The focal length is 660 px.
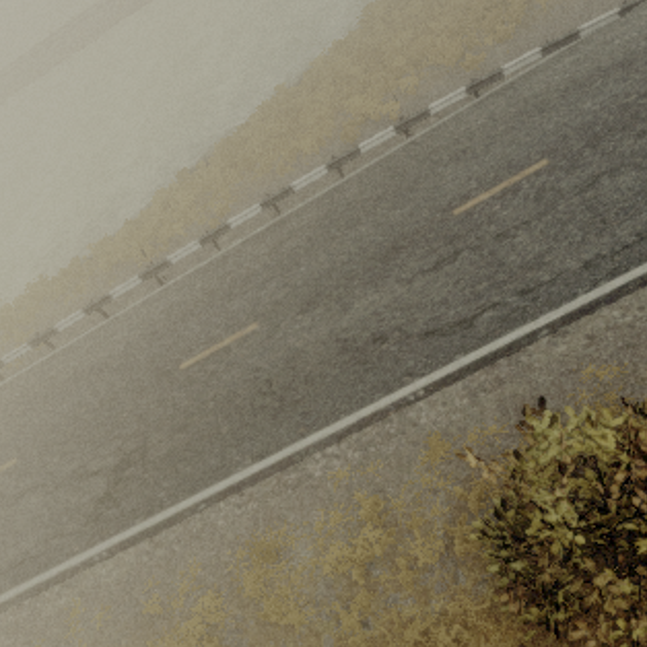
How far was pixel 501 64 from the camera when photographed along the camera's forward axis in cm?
1871

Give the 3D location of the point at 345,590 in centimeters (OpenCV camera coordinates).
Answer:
(26, 440, 1147)

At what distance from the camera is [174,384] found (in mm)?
15811

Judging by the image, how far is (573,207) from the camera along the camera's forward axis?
46.6ft

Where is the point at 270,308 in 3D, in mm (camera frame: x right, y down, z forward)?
(-1359, -410, 16058)

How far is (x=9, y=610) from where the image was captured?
13.9 m

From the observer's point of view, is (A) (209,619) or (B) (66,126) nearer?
(A) (209,619)

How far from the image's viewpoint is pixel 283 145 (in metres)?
20.6

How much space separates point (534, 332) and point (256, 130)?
509 inches

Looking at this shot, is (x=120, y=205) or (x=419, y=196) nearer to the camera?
(x=419, y=196)

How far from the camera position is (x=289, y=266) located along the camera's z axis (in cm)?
1675

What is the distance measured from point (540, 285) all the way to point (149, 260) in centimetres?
1181

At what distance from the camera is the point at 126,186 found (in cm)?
2531

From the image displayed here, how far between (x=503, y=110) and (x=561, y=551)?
12.2 metres

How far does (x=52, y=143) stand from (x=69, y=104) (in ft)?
14.1

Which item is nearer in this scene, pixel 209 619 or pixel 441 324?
pixel 209 619

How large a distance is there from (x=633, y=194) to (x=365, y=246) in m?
5.44

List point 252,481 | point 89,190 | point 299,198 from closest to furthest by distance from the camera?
1. point 252,481
2. point 299,198
3. point 89,190

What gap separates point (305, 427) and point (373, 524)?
2.44 metres

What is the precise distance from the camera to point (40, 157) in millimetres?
32399

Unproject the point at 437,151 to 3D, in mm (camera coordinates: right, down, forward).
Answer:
(2768, -4405, 17185)

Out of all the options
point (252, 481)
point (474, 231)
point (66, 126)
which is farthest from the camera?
point (66, 126)

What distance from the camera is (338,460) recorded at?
42.7 feet
